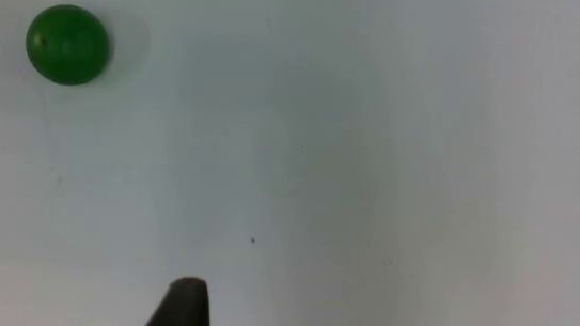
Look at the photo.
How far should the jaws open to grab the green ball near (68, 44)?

~4.4 cm

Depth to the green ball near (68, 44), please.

~34.9 cm

